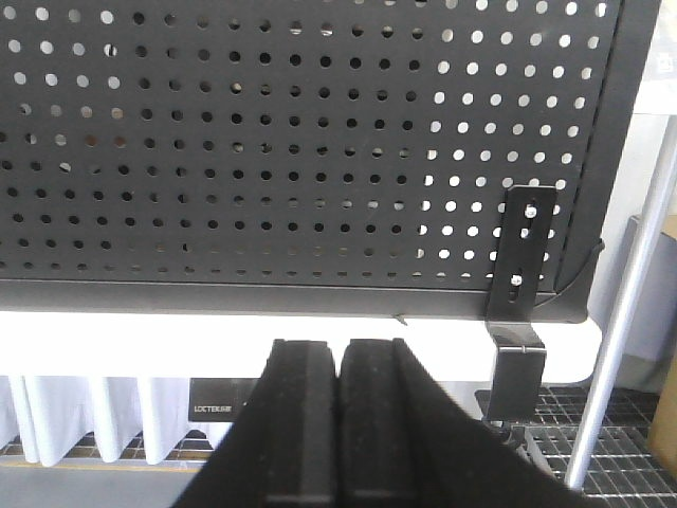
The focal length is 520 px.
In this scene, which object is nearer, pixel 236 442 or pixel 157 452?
pixel 236 442

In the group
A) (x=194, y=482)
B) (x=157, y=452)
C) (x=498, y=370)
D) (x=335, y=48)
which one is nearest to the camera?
(x=194, y=482)

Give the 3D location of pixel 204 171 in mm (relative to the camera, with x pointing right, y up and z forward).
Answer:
(-78, 39, 311)

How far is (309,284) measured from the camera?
34.2 centimetres

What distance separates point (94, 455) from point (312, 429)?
140.1 centimetres

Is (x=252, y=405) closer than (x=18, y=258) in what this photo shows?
Yes

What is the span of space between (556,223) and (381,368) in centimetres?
25.8

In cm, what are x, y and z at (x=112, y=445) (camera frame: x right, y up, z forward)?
(-52.5, -48.7, 123.7)

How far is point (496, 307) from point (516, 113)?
12.4cm

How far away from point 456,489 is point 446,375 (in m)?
0.278

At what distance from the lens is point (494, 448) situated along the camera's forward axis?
0.072m

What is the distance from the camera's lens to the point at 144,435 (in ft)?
4.054

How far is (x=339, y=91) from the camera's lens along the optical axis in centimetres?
29.5

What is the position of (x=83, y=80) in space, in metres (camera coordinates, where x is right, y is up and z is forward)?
(-0.139, 0.085, 0.289)

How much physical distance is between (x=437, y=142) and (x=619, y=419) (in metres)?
1.238

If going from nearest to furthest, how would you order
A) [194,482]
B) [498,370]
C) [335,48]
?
[194,482], [335,48], [498,370]

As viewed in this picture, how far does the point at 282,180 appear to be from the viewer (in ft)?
1.032

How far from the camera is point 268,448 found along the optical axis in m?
0.075

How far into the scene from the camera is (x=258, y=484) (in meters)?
0.067

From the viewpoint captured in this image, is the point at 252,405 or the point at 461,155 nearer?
the point at 252,405

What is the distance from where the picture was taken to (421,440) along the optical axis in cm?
7.5

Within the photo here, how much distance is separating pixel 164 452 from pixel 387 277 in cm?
112.7

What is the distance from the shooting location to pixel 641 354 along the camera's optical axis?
54.16 inches
